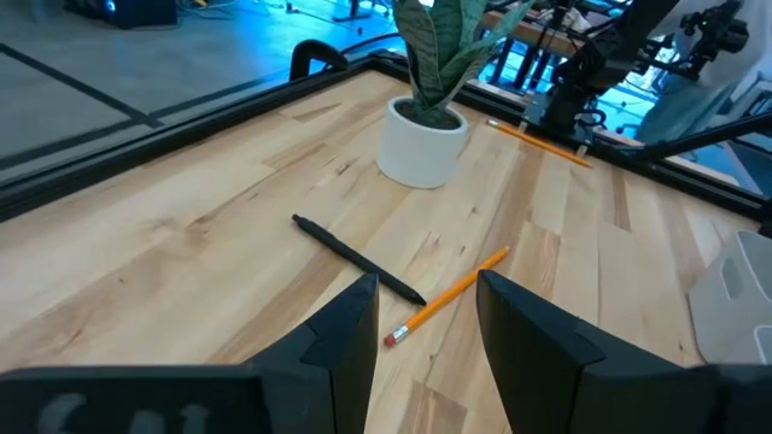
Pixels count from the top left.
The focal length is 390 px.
Q: How far is the orange pencil at pixel <438, 303> displaced sideways from the gripper fingers?
(A) right: 0.03 m
(B) left: 0.03 m
A: A
Q: Is the potted plant within 0.04 m of the gripper's line of approach?
(A) Yes
(B) No
A: A
Q: up or down in the picture so the gripper points at the orange pencil at pixel <438, 303>
(A) down
(B) up
A: A
Q: Suppose you drive the end effector forward by 0.38 m. Would you still come up short of the orange pencil at pixel <438, 303>?
(A) No
(B) Yes
A: A
